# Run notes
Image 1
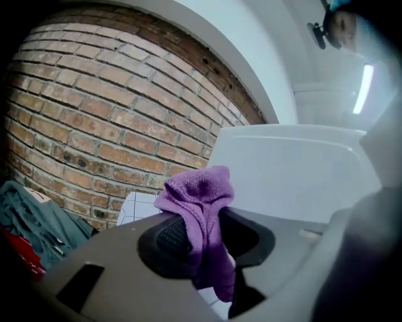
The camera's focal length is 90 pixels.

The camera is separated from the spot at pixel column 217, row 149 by 20 centimeters.
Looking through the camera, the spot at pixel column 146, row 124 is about 28 centimeters away.
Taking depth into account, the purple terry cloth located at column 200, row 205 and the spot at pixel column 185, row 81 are 43 centimeters apart.
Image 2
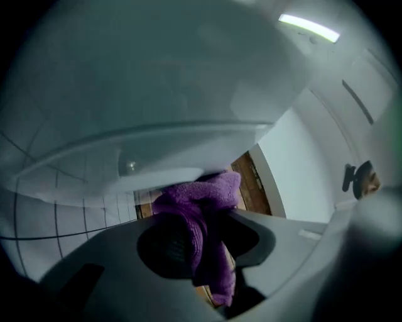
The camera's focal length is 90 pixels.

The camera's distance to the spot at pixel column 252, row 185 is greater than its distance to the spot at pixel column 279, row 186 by 12 centimeters.
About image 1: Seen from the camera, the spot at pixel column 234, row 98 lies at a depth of 48 centimeters.
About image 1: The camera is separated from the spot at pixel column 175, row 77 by 29 centimeters.
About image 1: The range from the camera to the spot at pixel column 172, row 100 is 30 centimeters.
